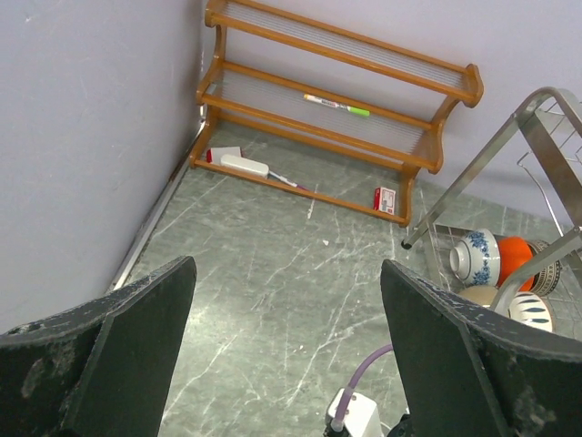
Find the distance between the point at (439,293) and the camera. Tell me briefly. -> That's 10.4 centimeters.
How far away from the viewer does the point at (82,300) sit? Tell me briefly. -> I'd say 53.2 centimeters.
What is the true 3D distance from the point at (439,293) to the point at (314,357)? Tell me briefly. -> My estimate is 53.1 centimeters.
